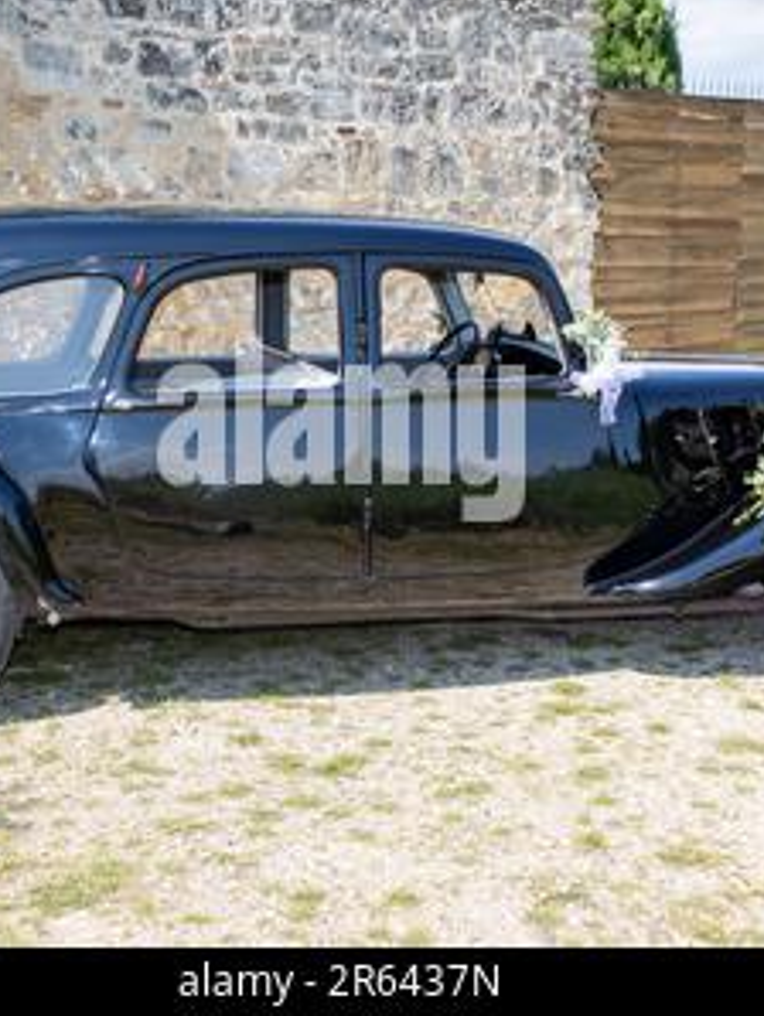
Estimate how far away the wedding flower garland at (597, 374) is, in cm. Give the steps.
Edge pixels: (589, 308), (611, 425)
True size ≈ 39.9 cm
Size in the image = √((611 − 589)² + (425 − 308)²) = 119 px
Focal length ≈ 1490 px
Depth = focal length × true size / size in the image = 1490 × 39.9 / 119 = 499.6 cm
